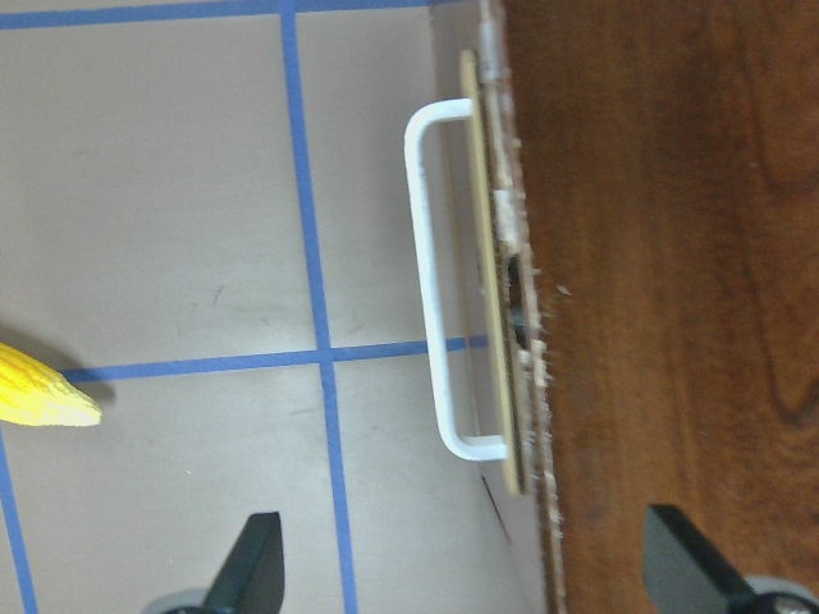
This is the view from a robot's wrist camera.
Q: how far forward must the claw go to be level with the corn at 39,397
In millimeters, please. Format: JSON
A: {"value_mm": 214}
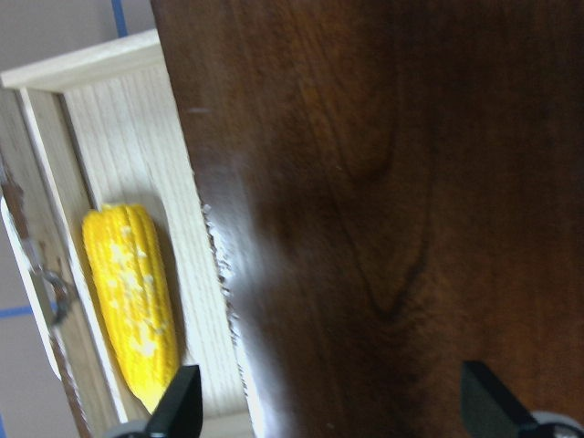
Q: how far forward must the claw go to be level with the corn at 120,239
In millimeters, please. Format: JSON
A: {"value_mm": 145}
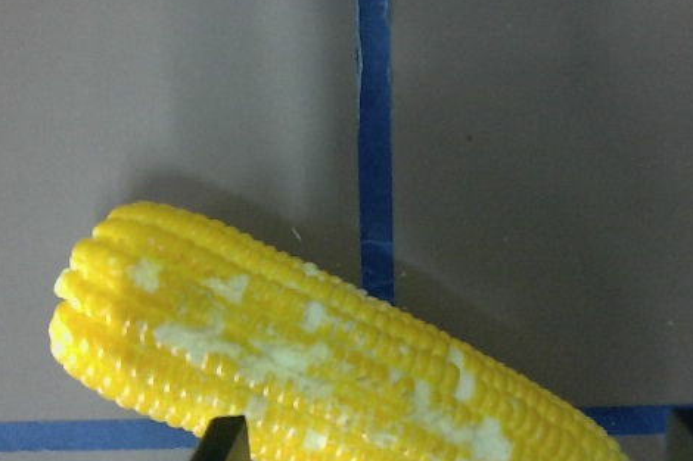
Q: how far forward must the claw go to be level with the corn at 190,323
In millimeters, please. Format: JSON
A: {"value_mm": 5}
